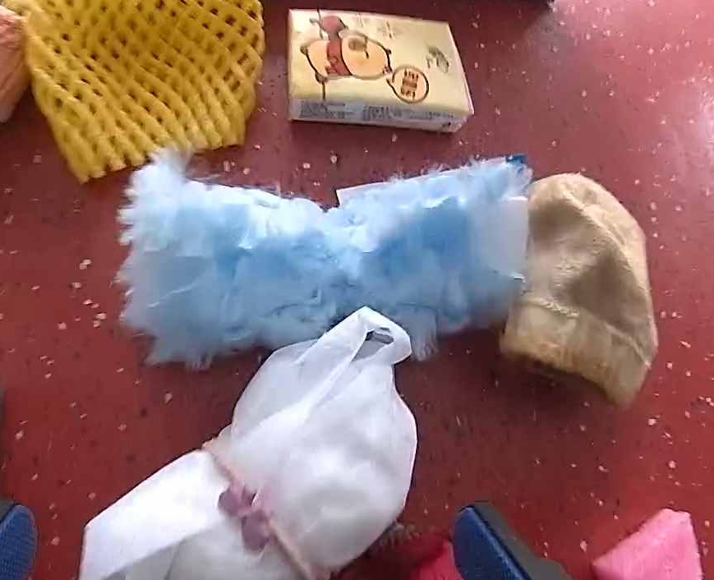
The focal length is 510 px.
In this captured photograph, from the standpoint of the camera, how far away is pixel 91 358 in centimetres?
16.8

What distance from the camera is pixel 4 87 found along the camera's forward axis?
164 millimetres

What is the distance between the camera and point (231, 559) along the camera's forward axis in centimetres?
11.1

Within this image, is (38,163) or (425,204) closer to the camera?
(425,204)

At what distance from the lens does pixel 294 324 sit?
0.516 ft

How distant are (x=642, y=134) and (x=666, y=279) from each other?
0.08m

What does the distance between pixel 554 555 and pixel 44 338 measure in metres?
0.22

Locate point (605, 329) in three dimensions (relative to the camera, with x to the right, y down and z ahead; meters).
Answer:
(0.082, 0.010, 0.153)

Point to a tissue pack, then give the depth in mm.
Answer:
(378, 71), 196 mm

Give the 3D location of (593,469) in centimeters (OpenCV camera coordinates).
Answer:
(10.4, 7.0, 18.9)

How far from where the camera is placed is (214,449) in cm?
13.1

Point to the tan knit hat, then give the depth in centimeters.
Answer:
(582,288), 14.9 centimeters

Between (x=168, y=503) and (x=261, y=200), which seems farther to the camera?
(x=261, y=200)

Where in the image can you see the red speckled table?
[649,166]

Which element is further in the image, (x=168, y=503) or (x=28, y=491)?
(x=28, y=491)

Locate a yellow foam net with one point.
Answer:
[149,42]

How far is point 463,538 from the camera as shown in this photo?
0.338 feet

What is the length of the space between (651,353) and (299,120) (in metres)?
0.17

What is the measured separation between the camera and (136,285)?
0.466 ft

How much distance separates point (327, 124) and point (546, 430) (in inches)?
6.06

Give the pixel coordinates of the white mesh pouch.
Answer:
[255, 495]

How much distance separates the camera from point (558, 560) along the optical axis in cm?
17.6

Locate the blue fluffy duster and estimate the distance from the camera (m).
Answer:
(305, 255), 0.151 m
